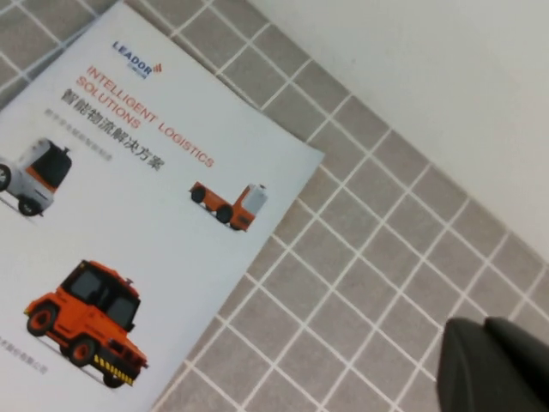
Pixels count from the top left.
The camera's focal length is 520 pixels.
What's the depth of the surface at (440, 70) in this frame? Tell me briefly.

About 0.404 meters from the camera.

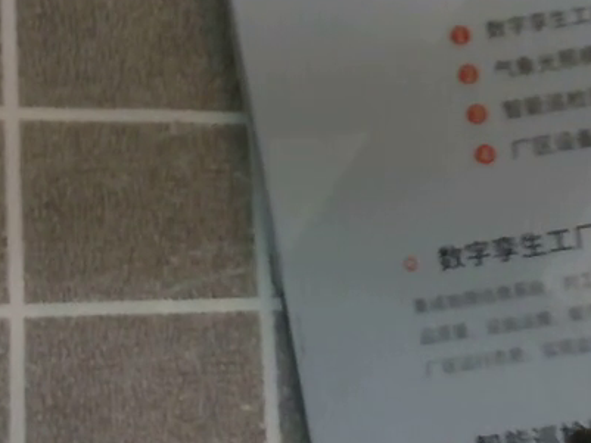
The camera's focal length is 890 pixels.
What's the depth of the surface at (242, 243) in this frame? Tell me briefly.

About 0.204 meters from the camera.

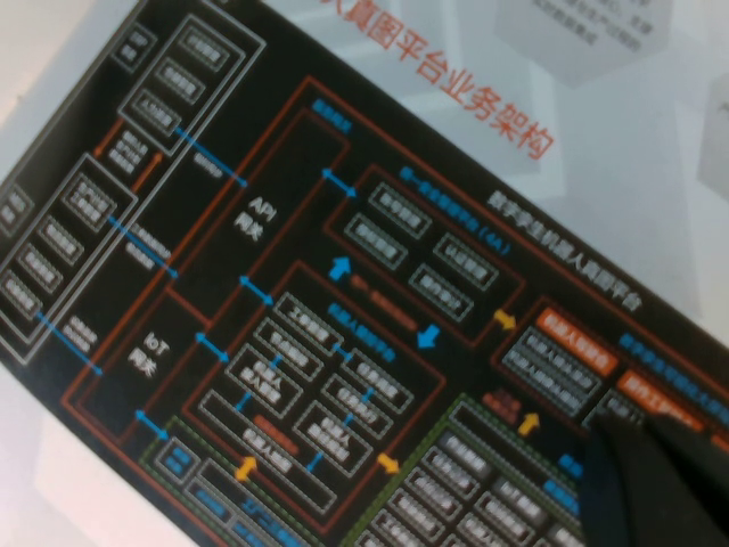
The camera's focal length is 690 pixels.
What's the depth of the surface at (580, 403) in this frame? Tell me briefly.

About 0.136 meters from the camera.

